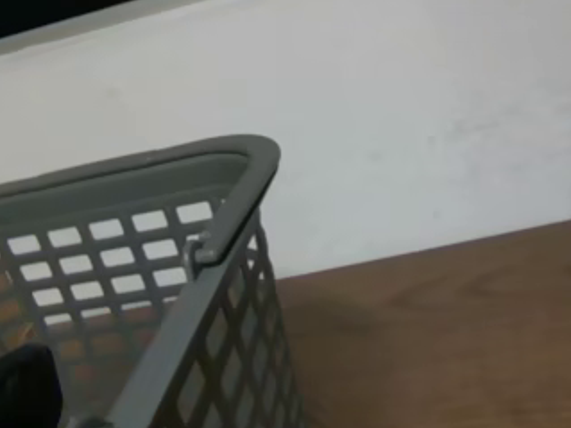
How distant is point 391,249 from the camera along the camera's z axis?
0.710 m

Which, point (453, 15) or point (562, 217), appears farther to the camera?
point (562, 217)

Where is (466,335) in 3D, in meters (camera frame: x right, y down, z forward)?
(0.173, 0.115, 0.549)

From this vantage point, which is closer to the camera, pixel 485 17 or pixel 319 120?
pixel 485 17

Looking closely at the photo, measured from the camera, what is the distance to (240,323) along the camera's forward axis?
0.293 m

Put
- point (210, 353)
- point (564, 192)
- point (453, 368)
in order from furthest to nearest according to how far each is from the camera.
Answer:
point (564, 192) → point (453, 368) → point (210, 353)

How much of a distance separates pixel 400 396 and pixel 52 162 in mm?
482

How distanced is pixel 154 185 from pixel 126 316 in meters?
0.113

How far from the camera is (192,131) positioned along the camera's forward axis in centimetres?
67.6

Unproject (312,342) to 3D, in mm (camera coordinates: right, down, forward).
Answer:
(29, 132, 609)

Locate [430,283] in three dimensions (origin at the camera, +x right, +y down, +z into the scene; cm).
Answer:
(16.1, 7.7, 63.9)

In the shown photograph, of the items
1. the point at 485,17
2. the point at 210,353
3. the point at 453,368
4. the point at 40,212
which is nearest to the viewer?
the point at 210,353

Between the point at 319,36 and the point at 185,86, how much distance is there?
0.528ft

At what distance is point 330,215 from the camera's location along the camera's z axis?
2.293 ft

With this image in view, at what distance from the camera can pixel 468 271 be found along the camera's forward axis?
2.092 feet

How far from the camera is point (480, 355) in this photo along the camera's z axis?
1.707ft

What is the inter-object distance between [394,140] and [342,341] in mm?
227

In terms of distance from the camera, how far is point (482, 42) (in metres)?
0.590

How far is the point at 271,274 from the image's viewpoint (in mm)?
355

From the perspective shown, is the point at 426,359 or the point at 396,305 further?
the point at 396,305

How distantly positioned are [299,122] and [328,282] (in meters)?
0.194

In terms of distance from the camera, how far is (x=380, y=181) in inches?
26.46

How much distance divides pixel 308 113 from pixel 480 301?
273mm
